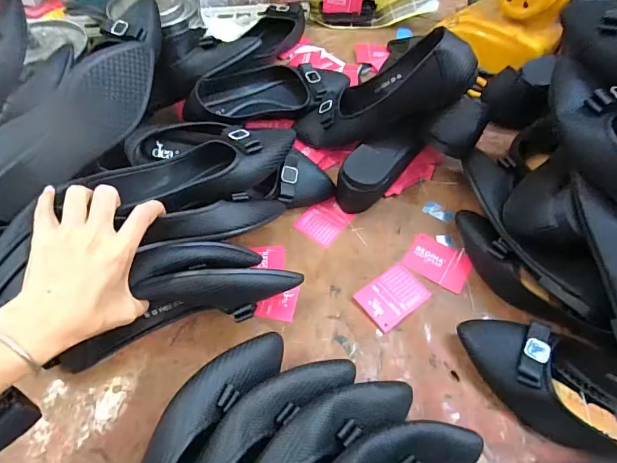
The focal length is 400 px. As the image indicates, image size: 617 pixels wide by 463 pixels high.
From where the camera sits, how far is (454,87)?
1.550 ft

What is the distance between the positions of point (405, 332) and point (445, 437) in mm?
122

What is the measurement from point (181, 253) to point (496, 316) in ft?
1.138

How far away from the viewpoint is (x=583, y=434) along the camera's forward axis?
1.128 ft

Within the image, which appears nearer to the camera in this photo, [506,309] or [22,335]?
[22,335]

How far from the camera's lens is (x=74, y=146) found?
0.451 meters

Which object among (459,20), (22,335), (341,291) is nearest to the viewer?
(22,335)

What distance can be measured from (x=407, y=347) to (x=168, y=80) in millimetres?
503

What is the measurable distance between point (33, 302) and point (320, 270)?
0.939 feet

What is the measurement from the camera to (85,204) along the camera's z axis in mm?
345

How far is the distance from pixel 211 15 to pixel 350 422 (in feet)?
2.380

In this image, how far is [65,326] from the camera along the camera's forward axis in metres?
0.311

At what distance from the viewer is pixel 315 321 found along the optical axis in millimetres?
450

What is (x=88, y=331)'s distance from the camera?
0.326 metres

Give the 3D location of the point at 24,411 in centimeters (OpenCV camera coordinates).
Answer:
(-21.9, 13.9, 31.2)

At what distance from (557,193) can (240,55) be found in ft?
1.411

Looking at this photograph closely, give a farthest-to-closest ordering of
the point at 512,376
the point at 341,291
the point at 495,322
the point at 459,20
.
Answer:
the point at 459,20
the point at 341,291
the point at 495,322
the point at 512,376

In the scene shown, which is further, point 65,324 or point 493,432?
point 493,432

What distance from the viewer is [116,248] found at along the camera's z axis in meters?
0.341

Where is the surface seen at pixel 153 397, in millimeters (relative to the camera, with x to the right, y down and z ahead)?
(-155, 166, 405)

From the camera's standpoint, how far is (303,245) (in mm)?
505

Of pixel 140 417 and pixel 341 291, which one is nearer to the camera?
pixel 140 417

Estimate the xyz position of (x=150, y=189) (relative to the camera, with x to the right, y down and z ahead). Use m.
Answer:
(-0.177, -0.047, 0.453)
